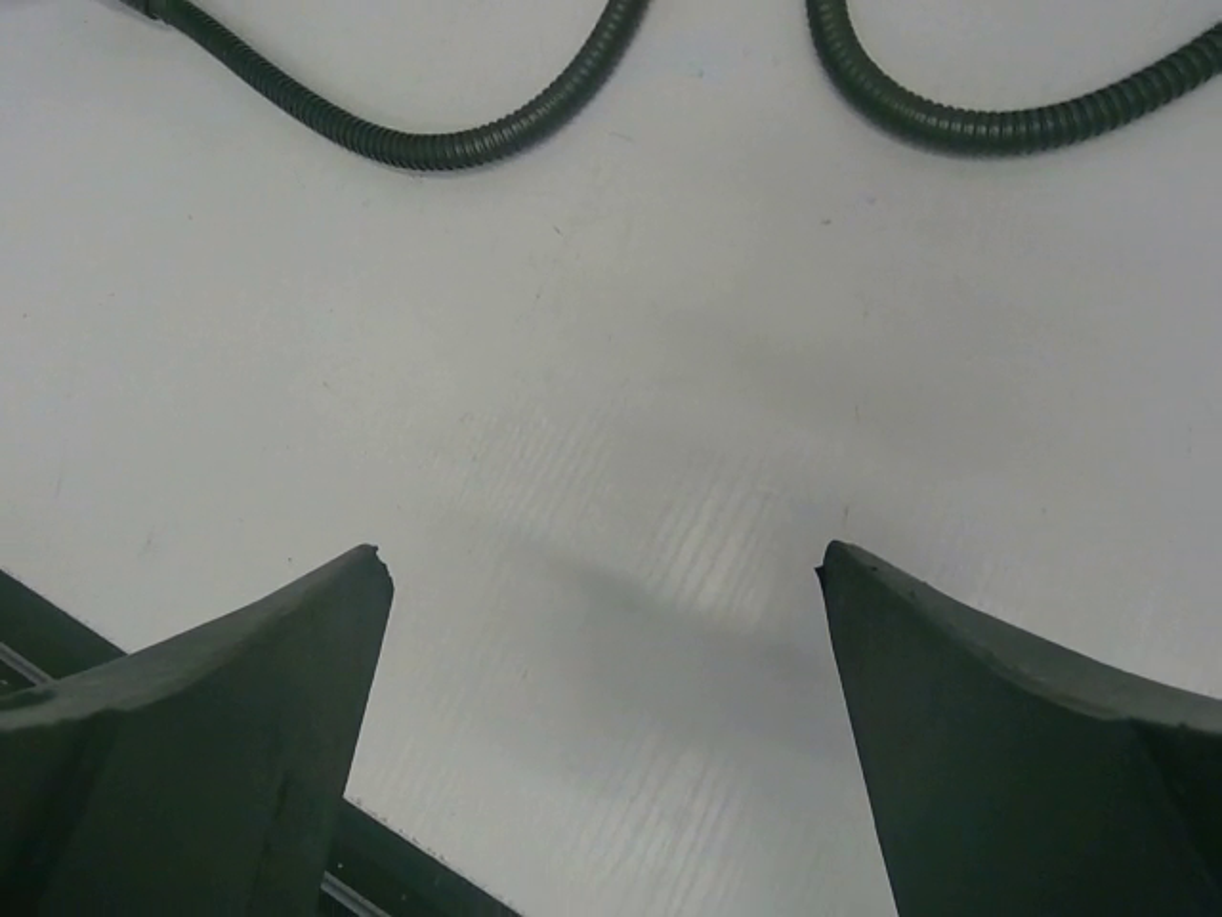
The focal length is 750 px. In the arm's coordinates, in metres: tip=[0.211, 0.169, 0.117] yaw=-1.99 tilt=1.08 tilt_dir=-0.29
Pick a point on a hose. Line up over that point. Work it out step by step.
Hose: at (927, 123)
Where the gripper would land: (685, 574)
Gap right in the picture ≈ 0.085 m
Gap up in the picture ≈ 0.145 m
Picture right, in the arm's axes = (cos(yaw), sin(yaw)) = (cos(-1.99), sin(-1.99)) = (-0.407, -0.913)
Picture up, in the arm's axes = (-sin(yaw), cos(yaw)) = (0.913, -0.407)
Move = gap right · picture right + gap up · picture up = 0.085 · (-0.407, -0.913) + 0.145 · (0.913, -0.407) = (0.098, -0.137) m
Target = tip + move = (0.211, 0.169) + (0.098, -0.137) = (0.309, 0.032) m
Distance to move = √(0.098² + (-0.137)²) = 0.168 m
Lined up before moving (within 0.02 m)? 0.168 ≥ 0.02, so no
